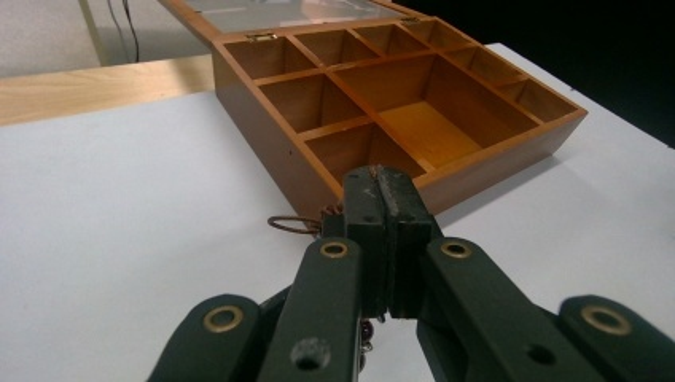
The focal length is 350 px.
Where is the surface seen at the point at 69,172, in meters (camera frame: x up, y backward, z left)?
(0.012, -0.229, 0.179)

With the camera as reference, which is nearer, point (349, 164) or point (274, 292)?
point (274, 292)

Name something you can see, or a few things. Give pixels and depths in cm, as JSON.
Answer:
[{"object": "box", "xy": [492, 171], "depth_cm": 26.0}]

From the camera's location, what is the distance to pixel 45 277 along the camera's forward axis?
181 mm

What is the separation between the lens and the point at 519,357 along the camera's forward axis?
48mm

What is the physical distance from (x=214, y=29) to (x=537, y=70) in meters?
0.412

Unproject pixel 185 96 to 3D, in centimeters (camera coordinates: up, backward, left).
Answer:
(8.4, -30.3, 13.4)

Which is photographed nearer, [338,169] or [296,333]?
[296,333]

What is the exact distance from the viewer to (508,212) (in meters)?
0.271

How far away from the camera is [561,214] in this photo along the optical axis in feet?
0.920

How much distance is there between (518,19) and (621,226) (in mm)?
1027

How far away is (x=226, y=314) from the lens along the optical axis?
0.060 meters

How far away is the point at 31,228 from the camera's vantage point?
0.198 metres

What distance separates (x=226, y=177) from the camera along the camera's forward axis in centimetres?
24.8

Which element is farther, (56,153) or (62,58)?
(62,58)

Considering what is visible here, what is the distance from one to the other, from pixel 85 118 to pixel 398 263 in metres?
0.288

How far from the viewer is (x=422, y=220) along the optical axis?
8.2cm

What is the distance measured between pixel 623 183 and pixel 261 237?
0.336m
